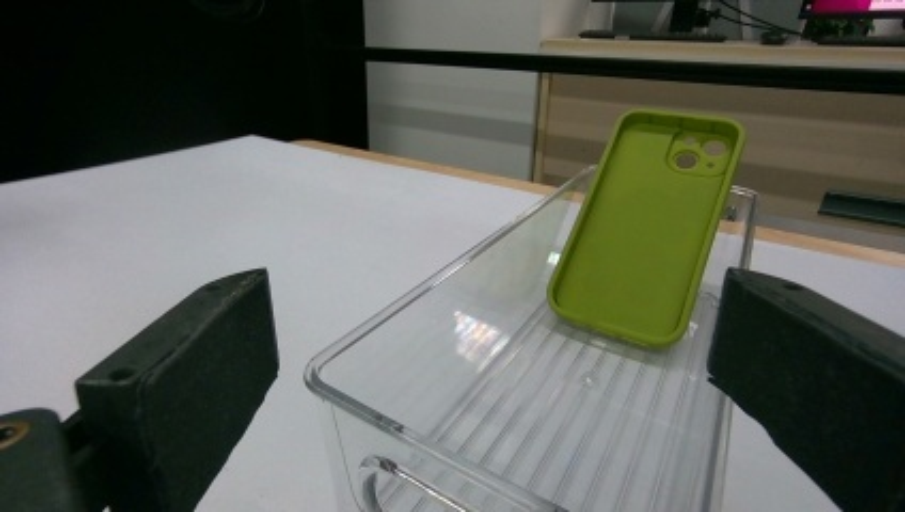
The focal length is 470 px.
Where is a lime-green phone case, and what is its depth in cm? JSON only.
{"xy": [632, 261], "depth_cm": 26.5}
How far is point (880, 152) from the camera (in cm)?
109.3
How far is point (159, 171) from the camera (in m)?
0.535
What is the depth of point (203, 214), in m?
0.419
